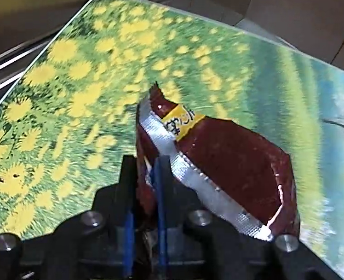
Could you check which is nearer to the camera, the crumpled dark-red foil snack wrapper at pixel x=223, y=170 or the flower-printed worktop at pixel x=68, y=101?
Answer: the crumpled dark-red foil snack wrapper
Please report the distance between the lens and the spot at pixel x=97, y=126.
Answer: 23.4cm
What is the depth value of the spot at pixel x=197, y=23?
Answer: 36.0cm
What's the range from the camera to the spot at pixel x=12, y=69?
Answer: 30.1cm
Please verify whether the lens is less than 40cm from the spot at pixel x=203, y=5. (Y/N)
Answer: N
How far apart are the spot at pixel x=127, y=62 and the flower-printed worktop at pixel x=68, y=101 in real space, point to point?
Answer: 8.1cm
